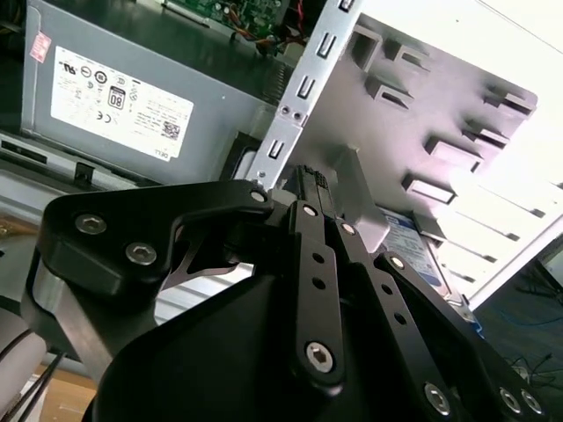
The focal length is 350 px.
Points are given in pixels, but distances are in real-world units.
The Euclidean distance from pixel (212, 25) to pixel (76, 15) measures 15.4 cm.
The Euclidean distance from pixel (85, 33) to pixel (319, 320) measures 19.4 cm.
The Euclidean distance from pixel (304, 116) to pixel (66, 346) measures 14.7 cm.
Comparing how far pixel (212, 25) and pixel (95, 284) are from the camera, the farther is pixel (212, 25).
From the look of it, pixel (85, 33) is 18.1 cm from the camera.
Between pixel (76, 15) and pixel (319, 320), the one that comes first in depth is pixel (319, 320).
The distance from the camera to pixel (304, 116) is 18.5 cm.
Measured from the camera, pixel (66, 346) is 8.2 cm away.
